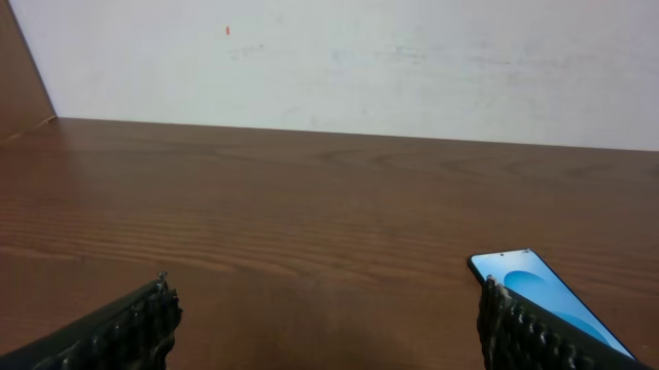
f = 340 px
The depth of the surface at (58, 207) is 394 mm.
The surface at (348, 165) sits 508 mm from the camera.
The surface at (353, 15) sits 513 mm from the camera.
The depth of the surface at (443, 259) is 343 mm.
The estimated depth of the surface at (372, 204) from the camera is 424 mm.
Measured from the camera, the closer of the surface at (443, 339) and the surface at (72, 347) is the surface at (72, 347).
